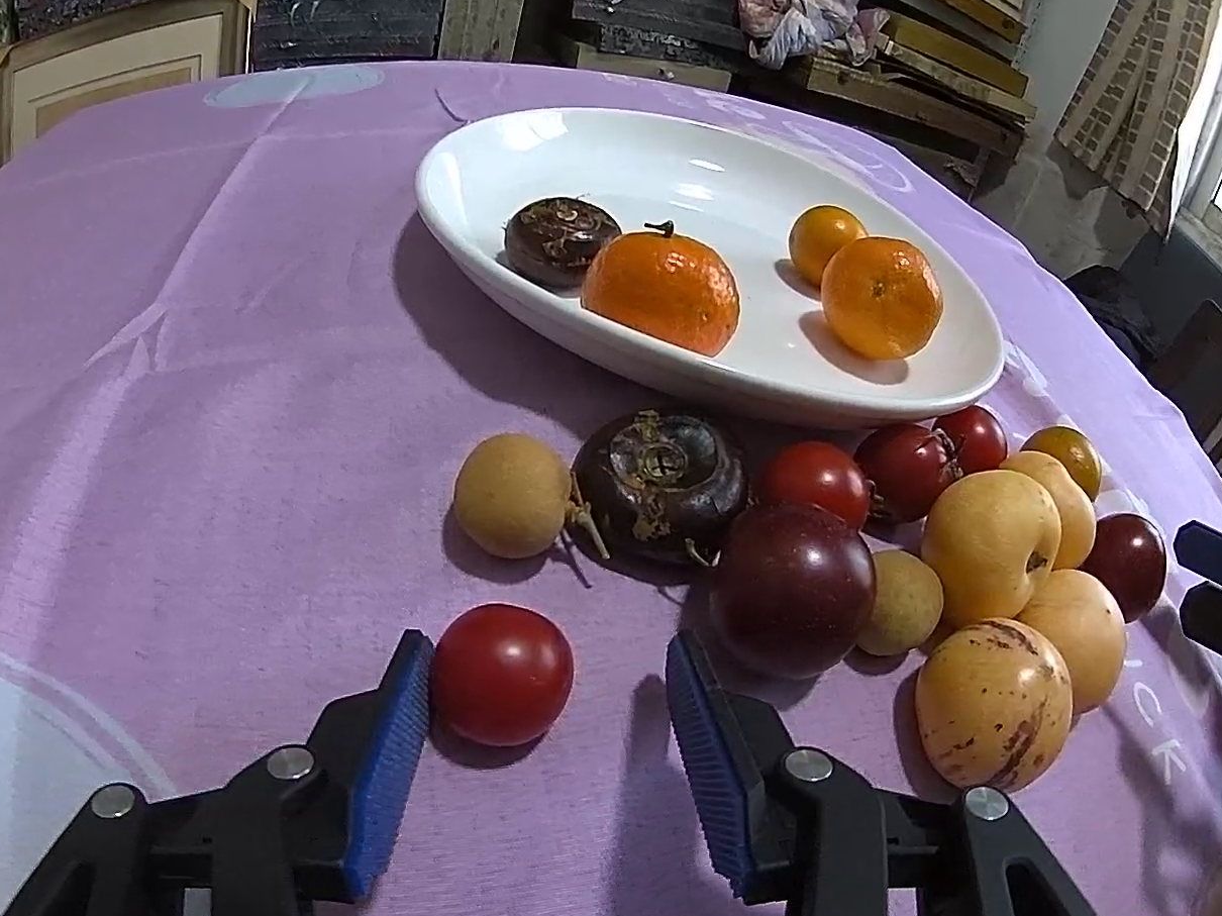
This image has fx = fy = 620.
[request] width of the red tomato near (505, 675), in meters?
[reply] Somewhere near 0.026 m.
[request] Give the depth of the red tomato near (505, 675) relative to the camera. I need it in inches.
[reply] 4.2 in.
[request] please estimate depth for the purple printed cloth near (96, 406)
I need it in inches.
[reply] Its depth is about 6.4 in.
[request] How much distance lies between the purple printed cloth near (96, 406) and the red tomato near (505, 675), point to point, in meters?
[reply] Somewhere around 0.163 m.
